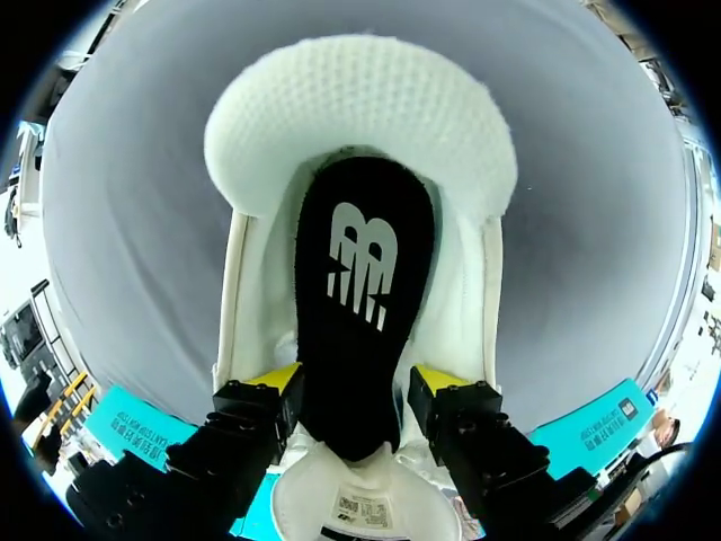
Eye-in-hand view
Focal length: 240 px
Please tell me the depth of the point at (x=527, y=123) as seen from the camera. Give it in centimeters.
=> Approx. 10.5 cm
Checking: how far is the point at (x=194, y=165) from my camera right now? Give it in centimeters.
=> Approx. 12.2 cm
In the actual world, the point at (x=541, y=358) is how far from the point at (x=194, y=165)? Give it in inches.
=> Approx. 13.3 in
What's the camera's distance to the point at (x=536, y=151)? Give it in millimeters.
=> Approx. 112 mm
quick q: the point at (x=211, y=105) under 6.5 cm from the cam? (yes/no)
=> No
